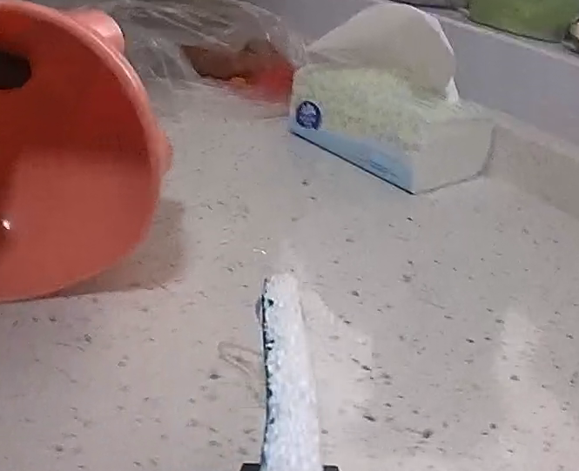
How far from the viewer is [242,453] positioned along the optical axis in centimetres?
22.0

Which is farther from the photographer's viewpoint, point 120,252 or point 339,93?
point 339,93

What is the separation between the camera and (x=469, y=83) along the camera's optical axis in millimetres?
491

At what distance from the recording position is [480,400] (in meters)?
0.259

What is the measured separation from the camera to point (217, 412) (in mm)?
237

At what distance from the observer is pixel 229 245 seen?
1.143ft

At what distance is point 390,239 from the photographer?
0.374 meters

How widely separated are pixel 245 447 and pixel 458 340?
0.122 m

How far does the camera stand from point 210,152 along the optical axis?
46.1cm

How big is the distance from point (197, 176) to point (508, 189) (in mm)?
224

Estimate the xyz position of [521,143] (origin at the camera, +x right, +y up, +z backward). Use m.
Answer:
(0.169, 0.071, -0.456)

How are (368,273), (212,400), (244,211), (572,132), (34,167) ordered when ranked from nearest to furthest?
(212,400)
(34,167)
(368,273)
(244,211)
(572,132)

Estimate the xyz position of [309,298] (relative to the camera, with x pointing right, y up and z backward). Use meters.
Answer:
(0.010, -0.030, -0.310)

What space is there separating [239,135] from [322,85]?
0.074m

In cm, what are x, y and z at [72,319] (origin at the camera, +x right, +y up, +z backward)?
(-9.6, -3.5, -27.7)

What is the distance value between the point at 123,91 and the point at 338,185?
0.205 metres

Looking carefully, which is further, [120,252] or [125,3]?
[125,3]

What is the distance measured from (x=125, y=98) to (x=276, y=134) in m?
0.252

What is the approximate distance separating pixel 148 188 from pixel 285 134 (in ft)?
0.798

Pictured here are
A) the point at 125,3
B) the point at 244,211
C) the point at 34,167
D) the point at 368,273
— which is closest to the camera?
the point at 34,167

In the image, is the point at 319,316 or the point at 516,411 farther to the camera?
the point at 319,316

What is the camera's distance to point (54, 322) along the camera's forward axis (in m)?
0.274

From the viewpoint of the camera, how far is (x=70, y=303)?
0.287 meters
